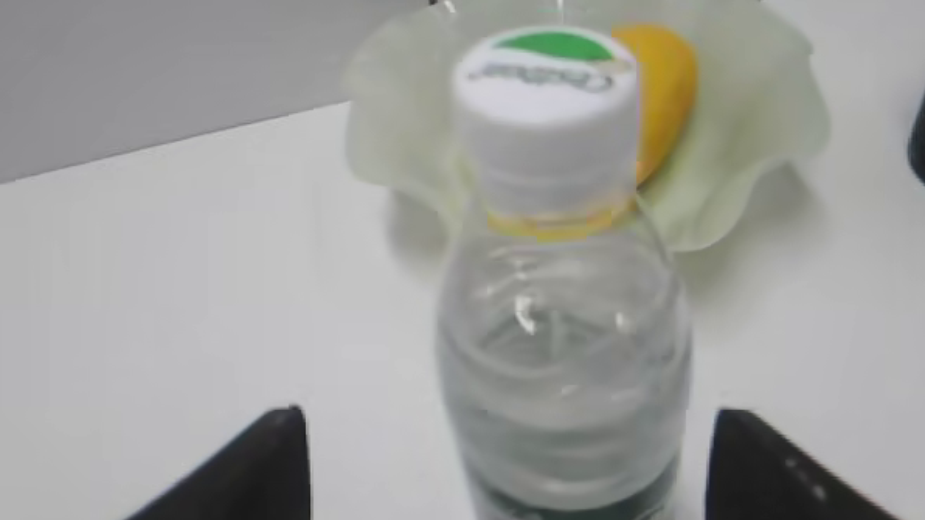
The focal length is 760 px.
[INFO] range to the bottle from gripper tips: 0.038 m
